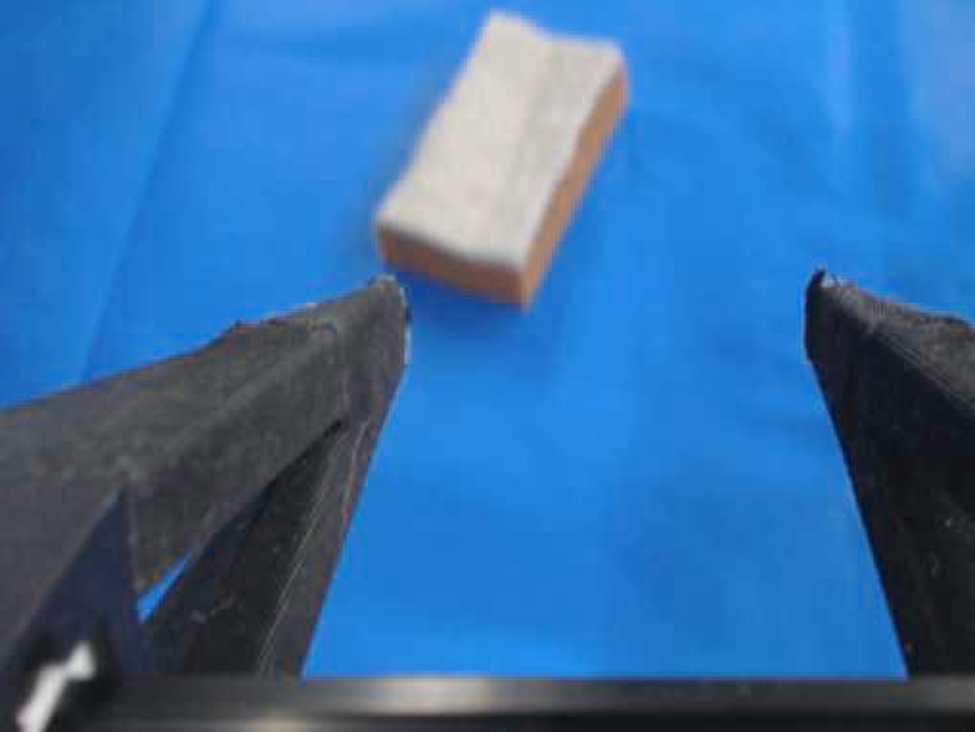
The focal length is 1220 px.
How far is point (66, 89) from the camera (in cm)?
48.6
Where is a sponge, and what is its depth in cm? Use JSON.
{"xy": [508, 158], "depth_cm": 44.0}
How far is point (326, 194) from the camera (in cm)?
46.2
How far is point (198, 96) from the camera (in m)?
0.487
